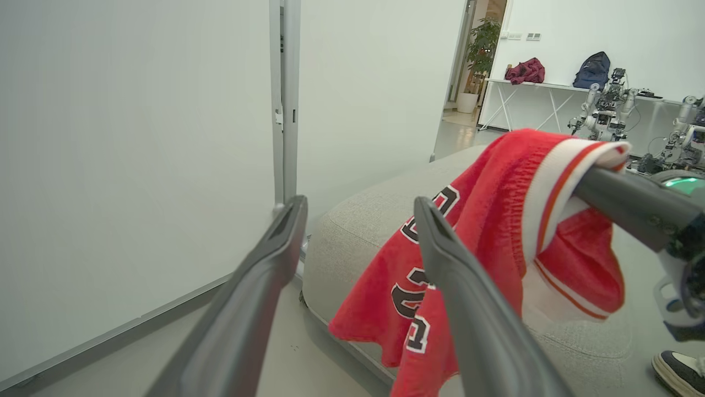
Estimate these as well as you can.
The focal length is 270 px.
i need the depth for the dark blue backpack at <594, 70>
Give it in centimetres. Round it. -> It's 288cm away.
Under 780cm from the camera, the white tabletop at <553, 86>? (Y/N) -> Y
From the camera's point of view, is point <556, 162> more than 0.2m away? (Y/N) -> N
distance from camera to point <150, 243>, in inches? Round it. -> It's 21in away.
